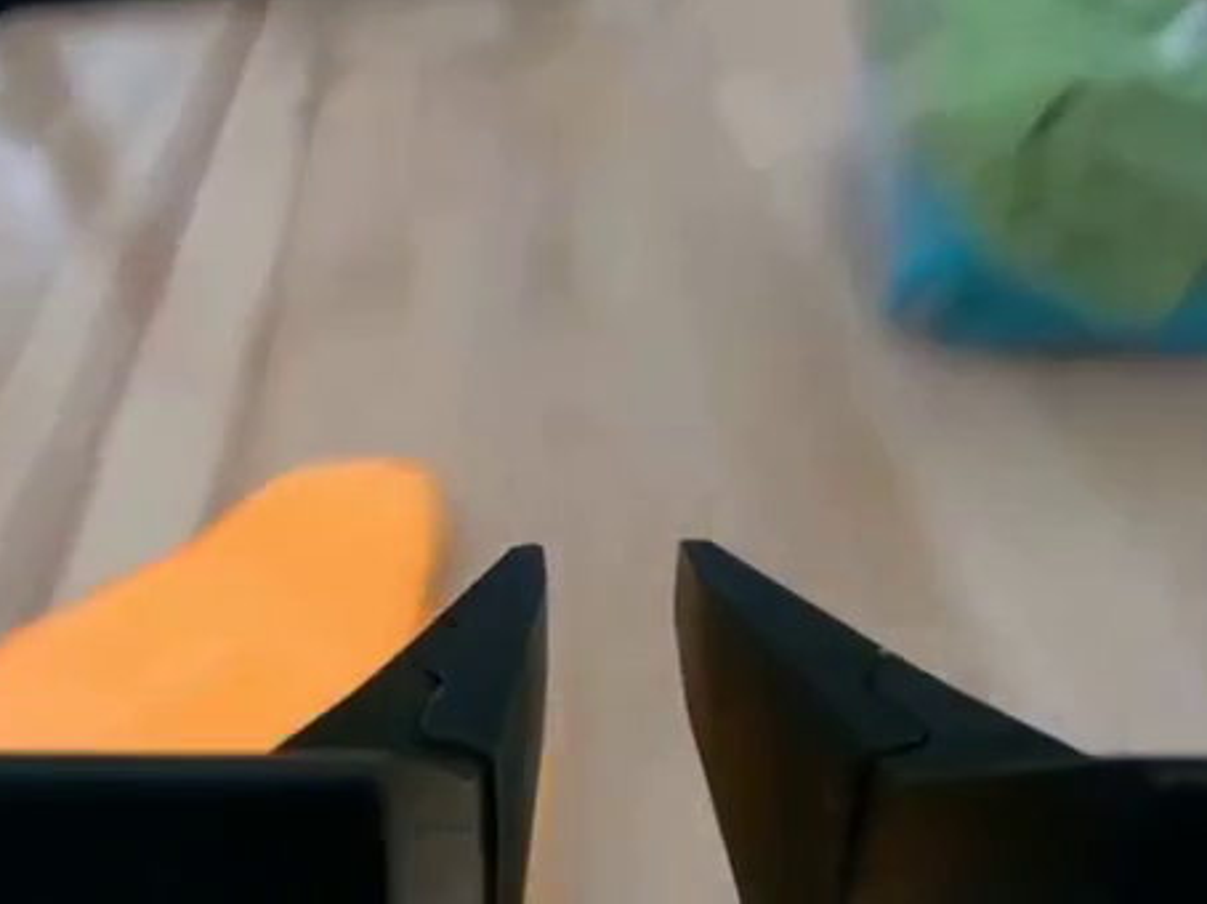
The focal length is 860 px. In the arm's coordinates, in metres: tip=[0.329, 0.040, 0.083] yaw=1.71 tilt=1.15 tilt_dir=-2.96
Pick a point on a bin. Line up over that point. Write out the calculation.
Bin: pixel (1080, 160)
Spot straight below the gripper: (624, 854)
Gap right in the picture ≈ 0.131 m
Gap up in the picture ≈ 0.143 m
Picture right, in the arm's axes = (cos(yaw), sin(yaw)) = (cos(1.71), sin(1.71)) = (-0.139, 0.990)
Picture up, in the arm's axes = (-sin(yaw), cos(yaw)) = (-0.990, -0.139)
Move = gap right × picture right + gap up × picture up = 0.131 × (-0.139, 0.990) + 0.143 × (-0.990, -0.139) = (-0.160, 0.110) m
Target = tip + move = (0.329, 0.040) + (-0.160, 0.110) = (0.169, 0.150) m
Distance to move = √((-0.160)² + 0.110²) = 0.194 m
Lined up to begin with (within 0.02 m)? 0.194 ≥ 0.02, so no
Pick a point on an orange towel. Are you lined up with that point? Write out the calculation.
Orange towel: pixel (206, 623)
Spot straight below the gripper: (624, 854)
Gap right in the picture ≈ -0.099 m
Gap up in the picture ≈ 0.052 m
Picture right, in the arm's axes = (cos(yaw), sin(yaw)) = (cos(1.71), sin(1.71)) = (-0.139, 0.990)
Picture up, in the arm's axes = (-sin(yaw), cos(yaw)) = (-0.990, -0.139)
Move = gap right × picture right + gap up × picture up = -0.099 × (-0.139, 0.990) + 0.052 × (-0.990, -0.139) = (-0.038, -0.105) m
Target = tip + move = (0.329, 0.040) + (-0.038, -0.105) = (0.291, -0.065) m
Distance to move = √((-0.038)² + (-0.105)²) = 0.112 m
Lined up (within 0.02 m)? 0.112 ≥ 0.02, so no
